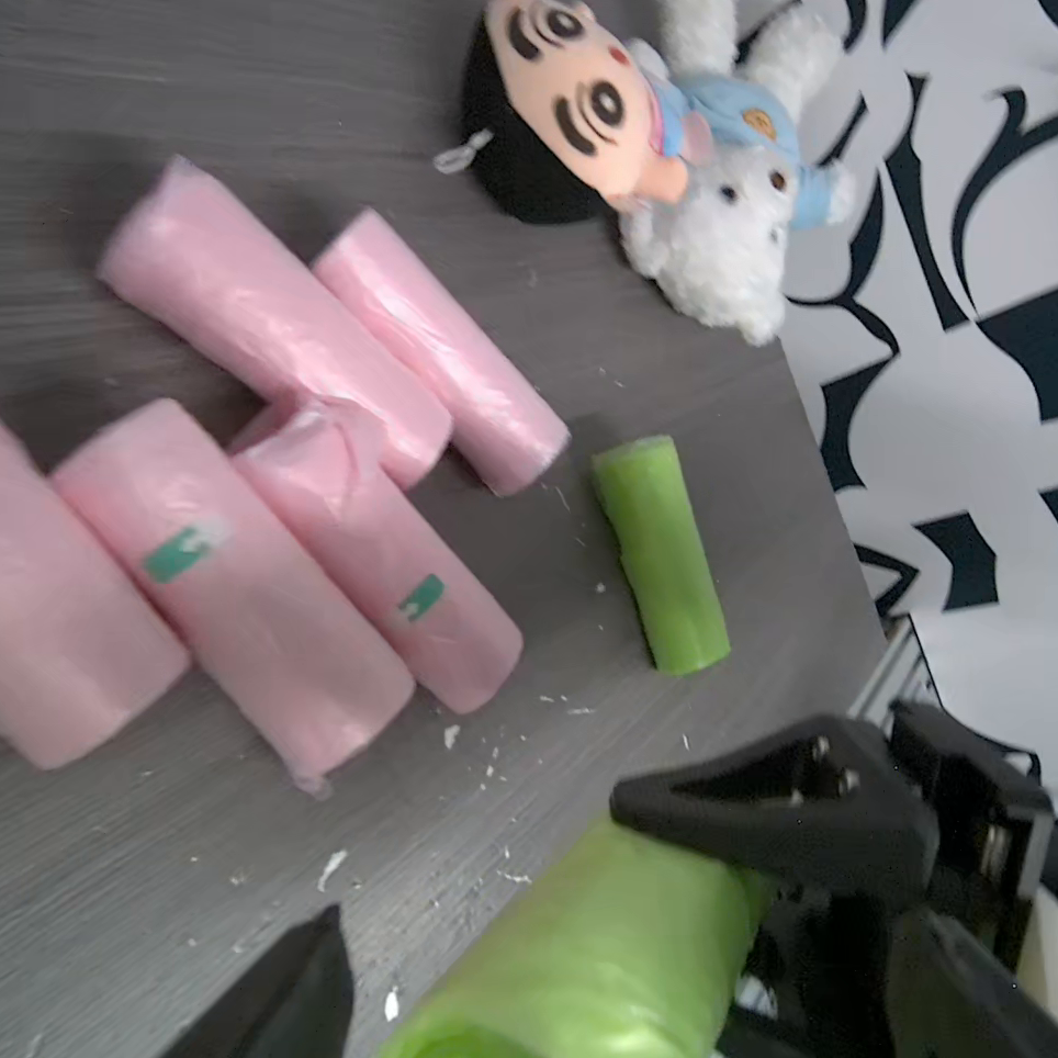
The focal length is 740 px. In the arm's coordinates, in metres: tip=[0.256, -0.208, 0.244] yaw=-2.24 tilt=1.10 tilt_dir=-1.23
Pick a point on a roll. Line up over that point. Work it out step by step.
Roll: pixel (559, 1036)
Going straight down, the gripper lands at: (104, 910)
Error right in the image ≈ 0.014 m
Error up in the image ≈ -0.012 m
Image right, in the arm's axes = (cos(yaw), sin(yaw)) = (cos(-2.24), sin(-2.24)) = (-0.620, -0.784)
Image up, in the arm's axes = (-sin(yaw), cos(yaw)) = (0.784, -0.620)
Move = error right × image right + error up × image up = 0.014 × (-0.620, -0.784) + (-0.012) × (0.784, -0.620) = (-0.018, -0.004) m
Target = tip + move = (0.256, -0.208) + (-0.018, -0.004) = (0.238, -0.212) m
Length of the move = √((-0.018)² + (-0.004)²) = 0.018 m
Lined up to begin with (within 0.02 m)? 0.018 < 0.02, so yes
